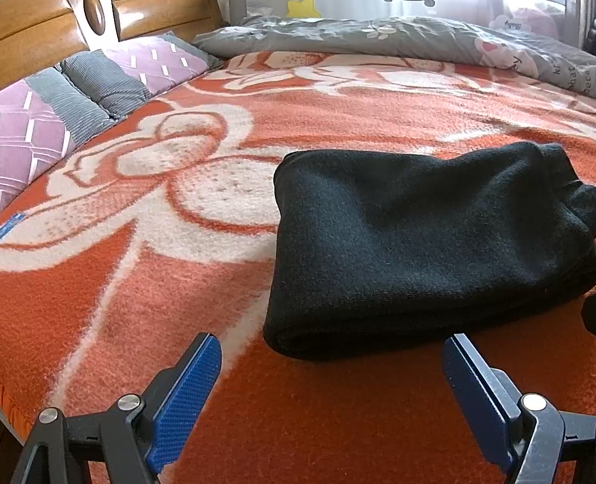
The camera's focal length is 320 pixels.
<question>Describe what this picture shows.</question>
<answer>A folded dark garment lies on a bed with an orange-red and cream floral blanket, with pillows and a grey quilt behind it and two gripper fingers in the foreground.</answer>
<question>The grey quilt at (415, 37) from the orange flowered blanket at (287, 445), distance (inches)? Use a full sentence.</question>
<answer>The distance from the grey quilt at (415, 37) to the orange flowered blanket at (287, 445) is 41.7 inches.</answer>
<question>The spot at (231, 152) is how far from the camera (inches)? Use a full sentence.</question>
<answer>Measured from the camera, the spot at (231, 152) is 16.8 inches away.</answer>
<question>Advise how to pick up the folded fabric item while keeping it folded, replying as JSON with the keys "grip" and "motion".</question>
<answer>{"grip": "pinch all the folded layers together", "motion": "lift slowly and keep it level"}</answer>
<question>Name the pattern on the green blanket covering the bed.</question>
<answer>Flowers, but the blanket is orange-red.</answer>
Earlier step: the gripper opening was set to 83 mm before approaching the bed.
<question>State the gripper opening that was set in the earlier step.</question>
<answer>The gripper opening was set to 83 mm.</answer>
<question>Need depth of the grey quilt at (415, 37) from the camera. Answer in inches. Use a full sentence.</question>
<answer>The distance from the camera to the grey quilt at (415, 37) is 31.5 inches.</answer>
<question>depth of the orange flowered blanket at (287, 445)
Answer in inches. Use a full sentence.</question>
<answer>The orange flowered blanket at (287, 445) appears at a camera distance of 5.4 inches.</answer>
